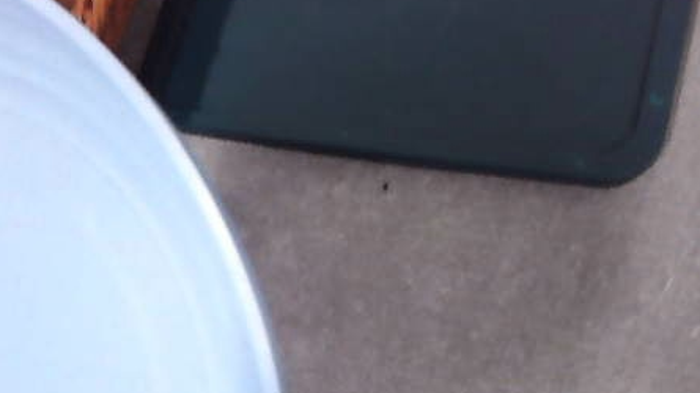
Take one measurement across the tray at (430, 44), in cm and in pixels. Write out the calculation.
True size ~ 27.0 cm
Edge pixels: (147, 56), (685, 56)
Apparent size = 685 - 147 = 538 px
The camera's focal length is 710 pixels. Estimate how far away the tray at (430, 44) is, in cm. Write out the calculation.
Distance from the camera = focal length * true size / apparent size = 710 * 27.0 / 538 = 35.6 cm
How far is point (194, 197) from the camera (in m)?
0.133
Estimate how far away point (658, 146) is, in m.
0.304
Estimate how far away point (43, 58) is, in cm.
14.7
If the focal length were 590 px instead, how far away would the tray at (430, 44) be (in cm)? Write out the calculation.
Distance from the camera = focal length * true size / apparent size = 590 * 27.0 / 538 = 29.6 cm
